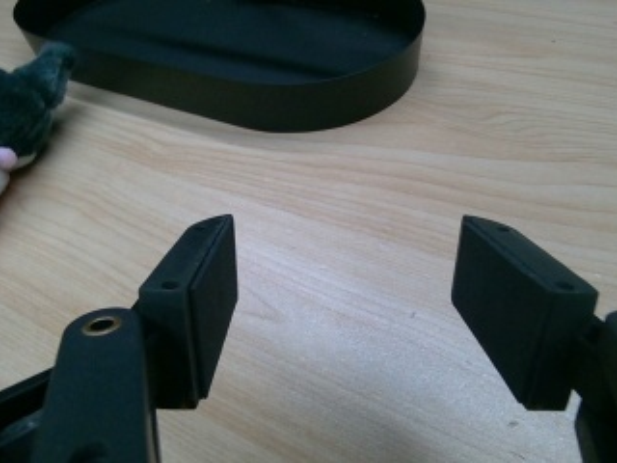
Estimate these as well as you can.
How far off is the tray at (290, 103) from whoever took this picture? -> 8.4 inches
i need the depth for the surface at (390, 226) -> 7.2 inches
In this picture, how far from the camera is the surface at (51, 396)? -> 2.1 inches
